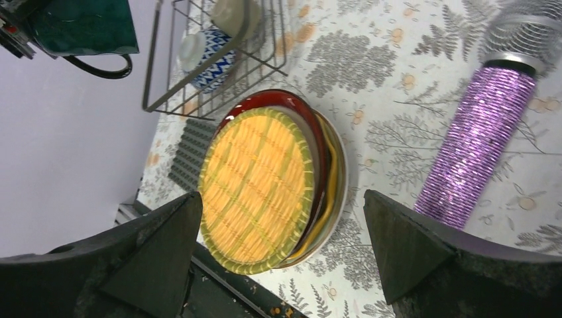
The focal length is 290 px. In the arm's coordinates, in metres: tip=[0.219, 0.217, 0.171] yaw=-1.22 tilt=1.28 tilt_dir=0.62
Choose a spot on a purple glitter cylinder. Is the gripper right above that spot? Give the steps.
Purple glitter cylinder: at (498, 94)
Going straight down, the gripper lands at: (402, 220)
Gap right in the image ≈ 0.093 m
Gap up in the image ≈ 0.078 m
Image right, in the arm's axes = (cos(yaw), sin(yaw)) = (cos(-1.22), sin(-1.22)) = (0.344, -0.939)
Image up, in the arm's axes = (-sin(yaw), cos(yaw)) = (0.939, 0.344)
Move = gap right * image right + gap up * image up = 0.093 * (0.344, -0.939) + 0.078 * (0.939, 0.344) = (0.105, -0.060) m
Goal = tip + move = (0.219, 0.217) + (0.105, -0.060) = (0.324, 0.157) m
Distance to move = sqrt(0.105^2 + (-0.060)^2) = 0.121 m
Lined up (within 0.02 m)? 0.121 >= 0.02, so no
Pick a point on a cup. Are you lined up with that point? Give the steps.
Cup: at (201, 44)
Going straight down, the gripper lands at: (402, 220)
Gap right in the image ≈ -0.250 m
Gap up in the image ≈ 0.288 m
Image right, in the arm's axes = (cos(yaw), sin(yaw)) = (cos(-1.22), sin(-1.22)) = (0.344, -0.939)
Image up, in the arm's axes = (-sin(yaw), cos(yaw)) = (0.939, 0.344)
Move = gap right * image right + gap up * image up = -0.250 * (0.344, -0.939) + 0.288 * (0.939, 0.344) = (0.184, 0.334) m
Goal = tip + move = (0.219, 0.217) + (0.184, 0.334) = (0.403, 0.551) m
Distance to move = sqrt(0.184^2 + 0.334^2) = 0.381 m
Lined up (within 0.02 m)? 0.381 >= 0.02, so no
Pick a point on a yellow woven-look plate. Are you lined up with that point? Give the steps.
Yellow woven-look plate: at (256, 177)
Going straight down, the gripper lands at: (402, 220)
Gap right in the image ≈ -0.132 m
Gap up in the image ≈ 0.053 m
Image right, in the arm's axes = (cos(yaw), sin(yaw)) = (cos(-1.22), sin(-1.22)) = (0.344, -0.939)
Image up, in the arm's axes = (-sin(yaw), cos(yaw)) = (0.939, 0.344)
Move = gap right * image right + gap up * image up = -0.132 * (0.344, -0.939) + 0.053 * (0.939, 0.344) = (0.004, 0.142) m
Goal = tip + move = (0.219, 0.217) + (0.004, 0.142) = (0.223, 0.359) m
Distance to move = sqrt(0.004^2 + 0.142^2) = 0.142 m
Lined up (within 0.02 m)? 0.142 >= 0.02, so no
